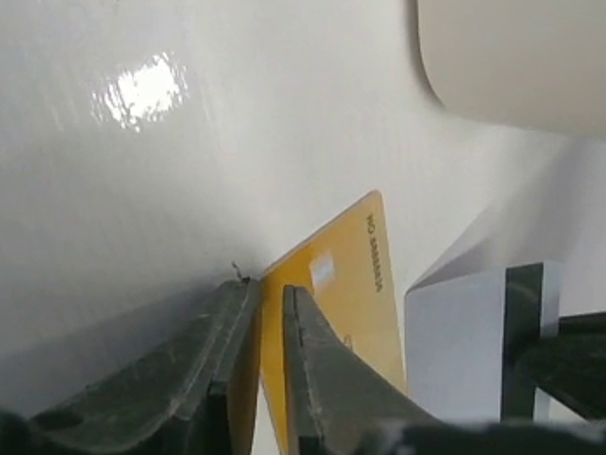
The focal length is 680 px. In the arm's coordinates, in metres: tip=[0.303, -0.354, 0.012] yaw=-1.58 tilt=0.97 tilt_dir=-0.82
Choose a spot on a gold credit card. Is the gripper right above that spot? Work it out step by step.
Gold credit card: pixel (341, 263)
Where the gripper would land: (257, 289)
Gap right in the image ≈ 0.035 m
Gap up in the image ≈ -0.004 m
Image right, in the arm's axes = (cos(yaw), sin(yaw)) = (cos(-1.58), sin(-1.58)) = (-0.009, -1.000)
Image up, in the arm's axes = (-sin(yaw), cos(yaw)) = (1.000, -0.009)
Move = gap right × image right + gap up × image up = 0.035 × (-0.009, -1.000) + (-0.004) × (1.000, -0.009) = (-0.004, -0.035) m
New position = tip + move = (0.303, -0.354) + (-0.004, -0.035) = (0.299, -0.389) m
Length of the move = √((-0.004)² + (-0.035)²) = 0.035 m
Lined up (within 0.02 m)? 0.035 ≥ 0.02, so no
